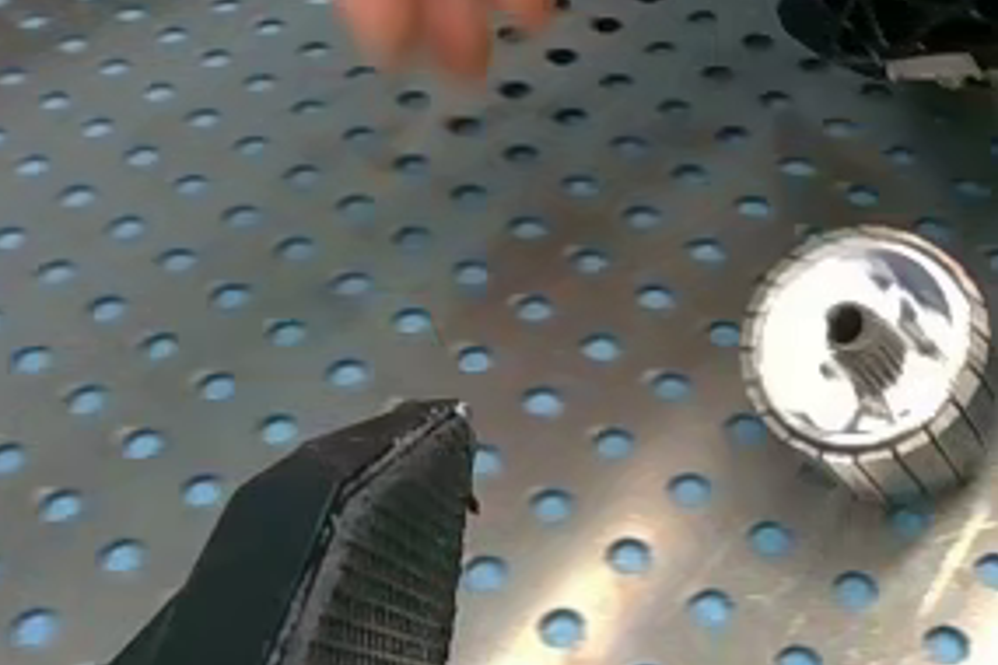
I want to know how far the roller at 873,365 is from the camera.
8.5 in
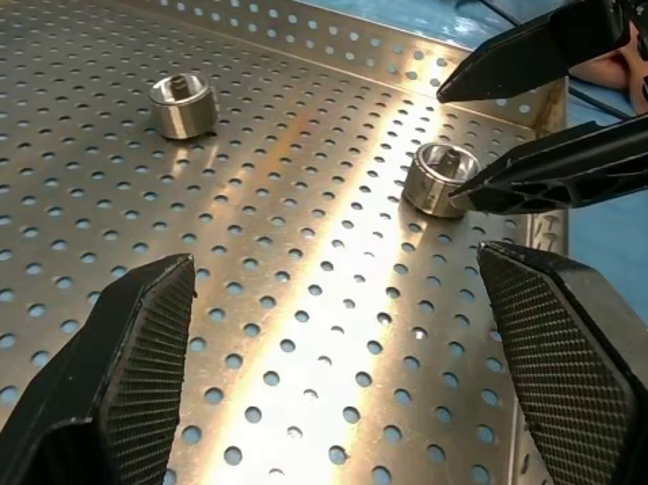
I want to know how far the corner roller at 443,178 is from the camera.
9.7 in
